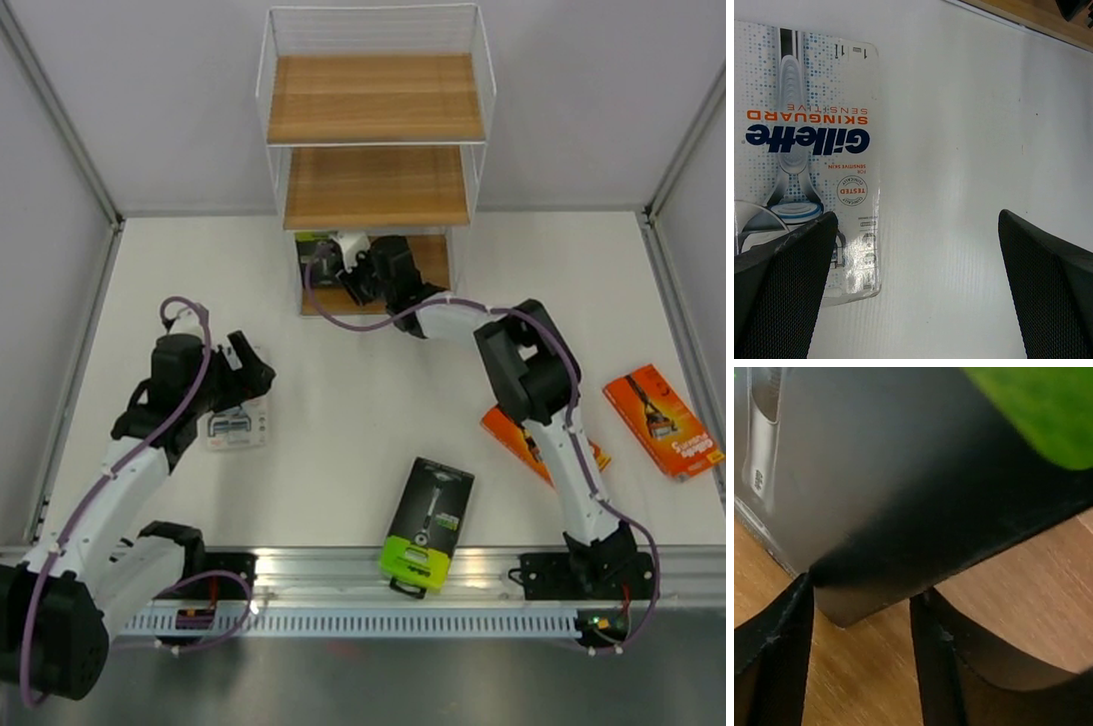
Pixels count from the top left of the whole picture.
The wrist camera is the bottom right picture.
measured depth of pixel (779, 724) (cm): 9.2
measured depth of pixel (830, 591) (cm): 14.3
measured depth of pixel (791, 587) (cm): 13.3
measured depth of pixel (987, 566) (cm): 19.8
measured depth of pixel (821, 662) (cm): 16.6
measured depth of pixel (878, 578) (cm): 11.1
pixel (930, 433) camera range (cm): 6.3
